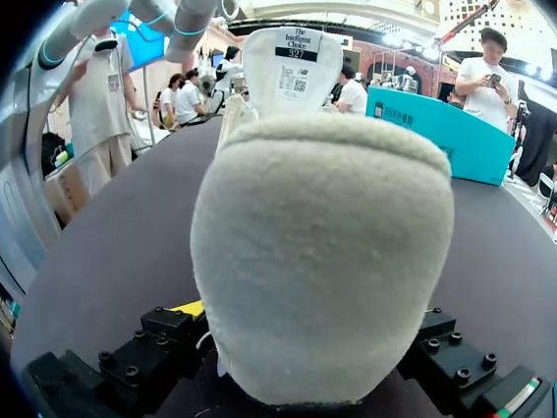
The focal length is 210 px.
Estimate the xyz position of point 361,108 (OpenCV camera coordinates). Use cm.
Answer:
(85.9, -110.7, 192.5)

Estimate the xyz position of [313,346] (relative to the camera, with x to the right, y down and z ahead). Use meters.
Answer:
(0.007, 0.031, 0.039)

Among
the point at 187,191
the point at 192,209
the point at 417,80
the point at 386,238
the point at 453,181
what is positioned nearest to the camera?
the point at 386,238

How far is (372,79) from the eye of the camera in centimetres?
458.6

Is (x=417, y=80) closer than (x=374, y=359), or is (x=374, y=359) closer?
(x=374, y=359)

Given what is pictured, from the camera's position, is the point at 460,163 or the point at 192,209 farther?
the point at 460,163

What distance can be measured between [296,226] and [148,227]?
0.749ft

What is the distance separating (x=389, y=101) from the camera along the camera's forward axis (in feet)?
1.342

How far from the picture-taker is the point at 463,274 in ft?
0.418

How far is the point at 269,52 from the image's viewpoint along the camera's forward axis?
0.128 metres

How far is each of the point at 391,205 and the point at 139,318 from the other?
6.81 inches

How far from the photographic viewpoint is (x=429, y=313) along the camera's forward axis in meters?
0.061

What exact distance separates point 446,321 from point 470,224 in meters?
0.230

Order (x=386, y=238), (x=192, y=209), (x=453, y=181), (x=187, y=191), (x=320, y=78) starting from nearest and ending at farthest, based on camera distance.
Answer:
1. (x=386, y=238)
2. (x=320, y=78)
3. (x=192, y=209)
4. (x=187, y=191)
5. (x=453, y=181)

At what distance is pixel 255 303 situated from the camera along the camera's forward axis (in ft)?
0.134

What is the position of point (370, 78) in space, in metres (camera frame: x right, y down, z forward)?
(2.551, -3.907, 4.729)

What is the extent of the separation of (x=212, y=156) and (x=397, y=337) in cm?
39.5

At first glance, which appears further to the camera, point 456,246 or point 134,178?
point 134,178

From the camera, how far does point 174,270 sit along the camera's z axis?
0.155 m

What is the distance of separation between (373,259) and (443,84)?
6.924 m

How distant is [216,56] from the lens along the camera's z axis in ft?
12.619

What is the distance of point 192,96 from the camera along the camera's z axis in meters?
2.180

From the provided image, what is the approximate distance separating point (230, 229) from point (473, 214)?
33.5cm
